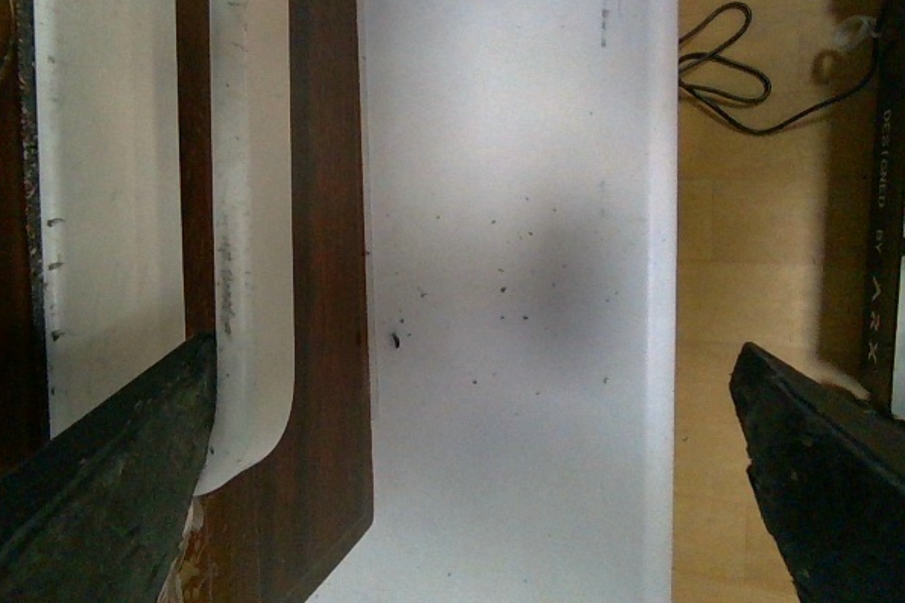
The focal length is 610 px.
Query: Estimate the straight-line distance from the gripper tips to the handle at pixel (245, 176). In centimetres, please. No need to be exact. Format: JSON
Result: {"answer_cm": 5}
